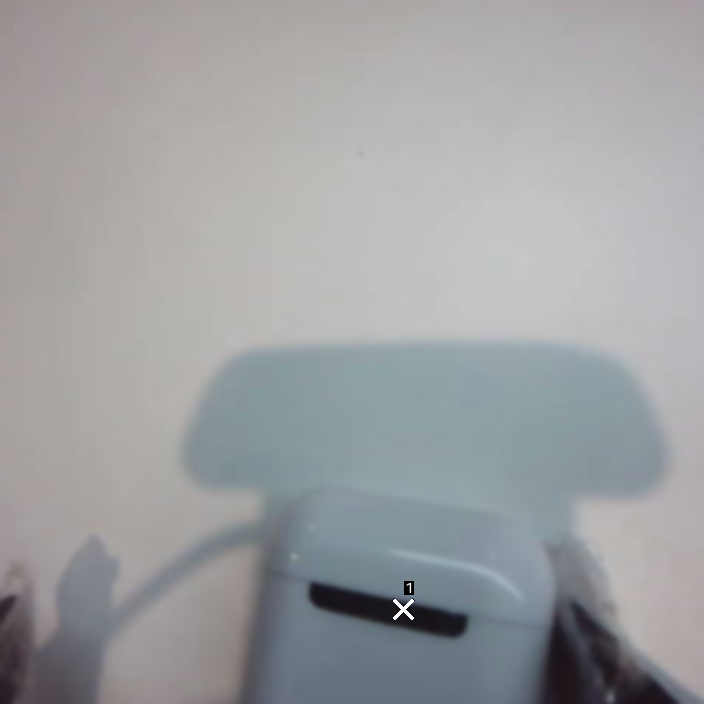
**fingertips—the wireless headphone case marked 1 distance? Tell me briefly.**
Distance is 0.7 in.

